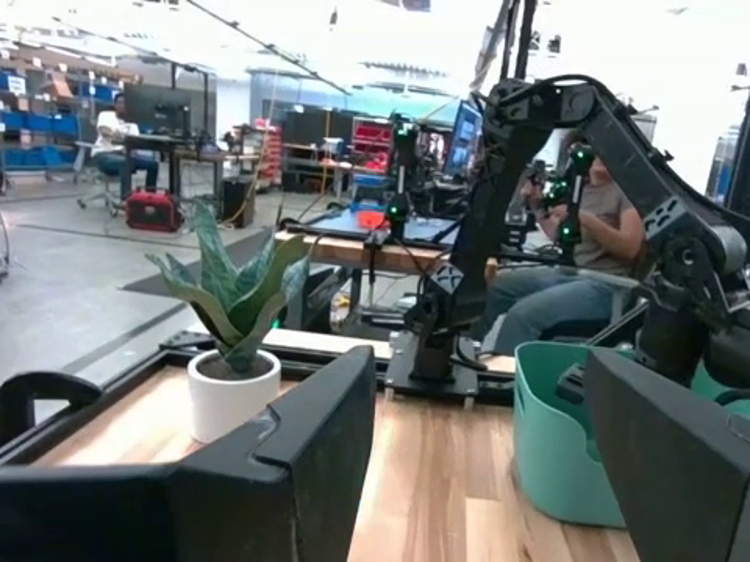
- how much to move the arm left or right and up or down so it lines up with the teal bin at pixel 557,458
- 9.0 cm right / 25.3 cm down.
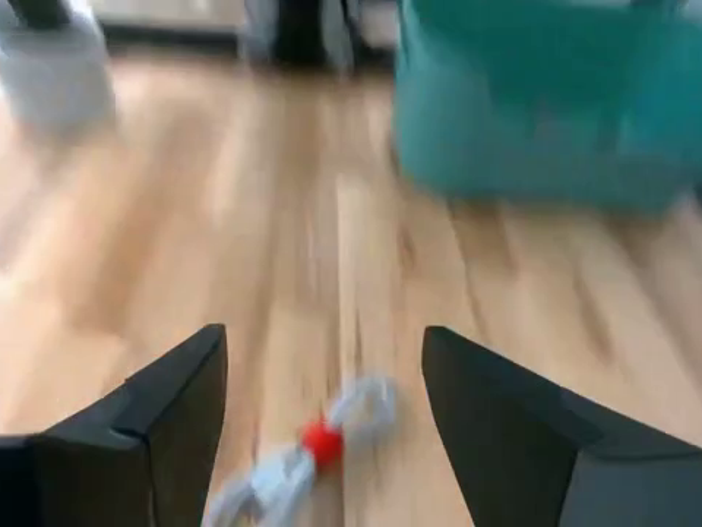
- how much to move the arm left or right and up or down so it lines up with the small potted plant at pixel 43,35
- 22.4 cm left / 10.4 cm up.
